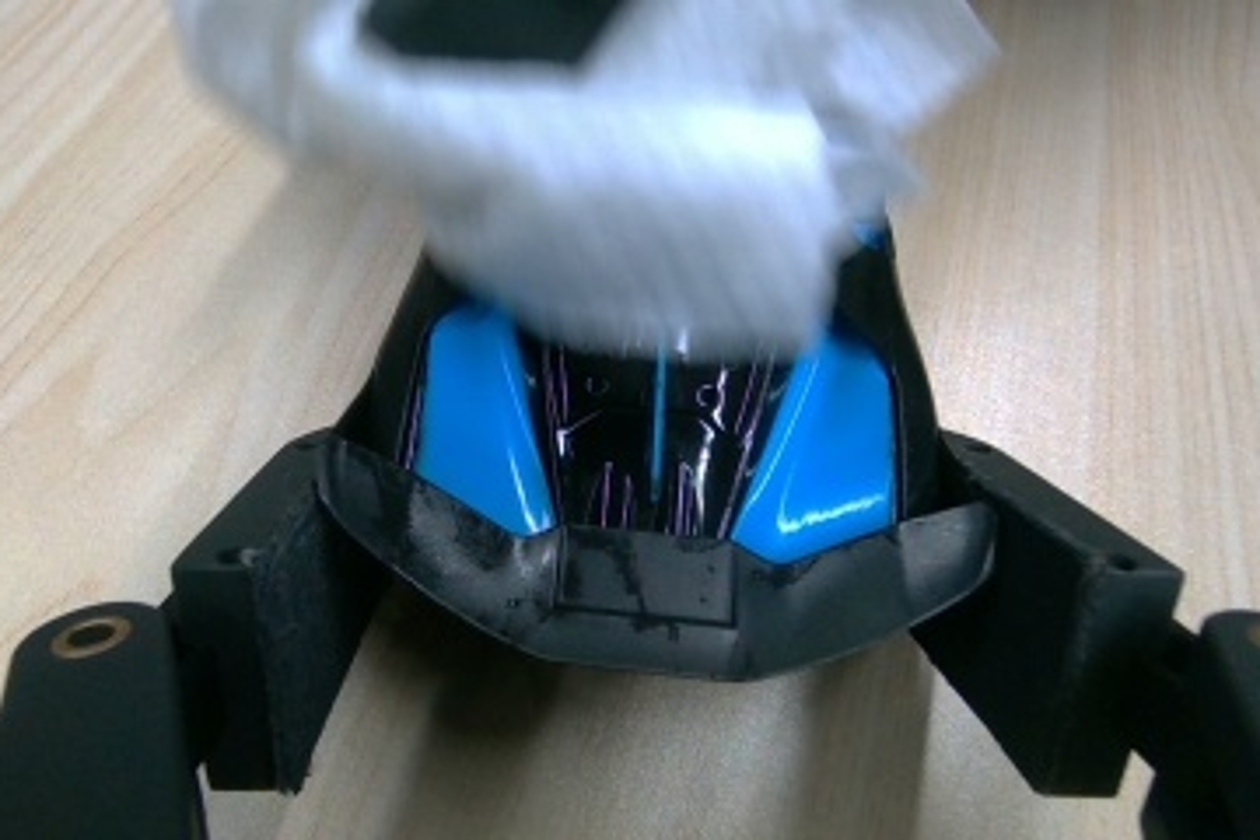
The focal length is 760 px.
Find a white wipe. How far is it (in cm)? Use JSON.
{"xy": [642, 183], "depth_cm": 6.8}
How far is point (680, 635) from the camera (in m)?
0.06
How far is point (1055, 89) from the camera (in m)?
0.15
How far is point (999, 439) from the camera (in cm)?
11.4
